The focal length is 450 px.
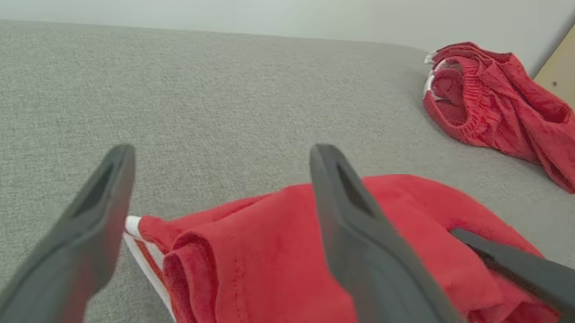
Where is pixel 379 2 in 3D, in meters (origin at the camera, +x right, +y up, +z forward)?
(0.156, 0.274, 0.760)

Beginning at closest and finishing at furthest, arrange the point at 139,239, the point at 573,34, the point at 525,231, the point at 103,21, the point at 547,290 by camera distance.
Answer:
the point at 139,239 → the point at 547,290 → the point at 525,231 → the point at 103,21 → the point at 573,34

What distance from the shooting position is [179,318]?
178 mm

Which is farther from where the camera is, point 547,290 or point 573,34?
point 573,34

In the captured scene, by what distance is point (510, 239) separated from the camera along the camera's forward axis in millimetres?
276

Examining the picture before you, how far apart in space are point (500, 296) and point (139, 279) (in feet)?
0.599

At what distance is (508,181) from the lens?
1.386 feet

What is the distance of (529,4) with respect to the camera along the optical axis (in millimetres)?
1000

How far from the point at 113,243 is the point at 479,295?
20.3 centimetres

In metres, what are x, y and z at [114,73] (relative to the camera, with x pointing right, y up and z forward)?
(-0.134, 0.070, 0.323)

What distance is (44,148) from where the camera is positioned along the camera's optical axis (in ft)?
0.788

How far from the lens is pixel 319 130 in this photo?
1.184 ft

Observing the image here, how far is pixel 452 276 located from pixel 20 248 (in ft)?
0.691

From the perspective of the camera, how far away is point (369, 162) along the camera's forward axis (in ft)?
1.155

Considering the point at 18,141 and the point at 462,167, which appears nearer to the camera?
the point at 18,141

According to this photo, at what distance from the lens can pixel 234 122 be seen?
1.078ft

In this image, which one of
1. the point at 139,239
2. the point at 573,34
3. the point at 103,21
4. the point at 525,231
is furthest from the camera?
the point at 573,34

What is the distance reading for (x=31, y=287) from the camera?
6.1cm

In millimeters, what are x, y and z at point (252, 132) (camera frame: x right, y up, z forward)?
(-26, 22, 326)

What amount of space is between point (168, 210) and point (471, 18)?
87.5 cm

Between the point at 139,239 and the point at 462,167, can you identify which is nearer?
the point at 139,239

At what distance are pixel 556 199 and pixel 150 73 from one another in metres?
0.383

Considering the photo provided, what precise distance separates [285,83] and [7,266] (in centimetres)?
28.2
